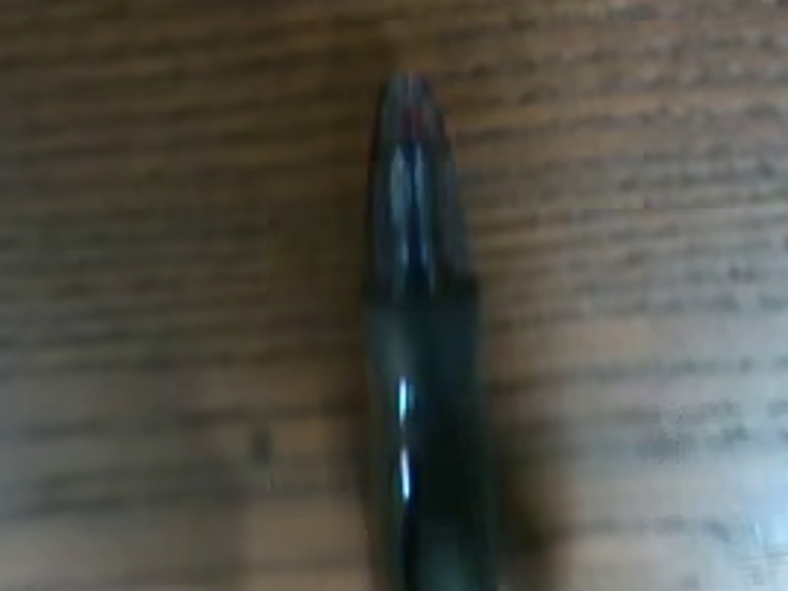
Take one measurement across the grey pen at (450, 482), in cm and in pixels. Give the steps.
Actual span ≈ 1.2 cm
Opposite edges: (376, 486), (491, 481)
Apparent span = √((491 - 376)² + (486 - 481)²) = 115 px
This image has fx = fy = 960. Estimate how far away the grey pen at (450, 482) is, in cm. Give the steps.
Distance from the camera = focal length × actual span / apparent span = 960 × 1.2 / 115 = 10.0 cm
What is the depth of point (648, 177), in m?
0.089
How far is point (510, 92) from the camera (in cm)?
8.6
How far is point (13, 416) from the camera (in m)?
0.100
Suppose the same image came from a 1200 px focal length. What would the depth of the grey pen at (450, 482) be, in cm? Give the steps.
Distance from the camera = focal length × actual span / apparent span = 1200 × 1.2 / 115 = 12.5 cm
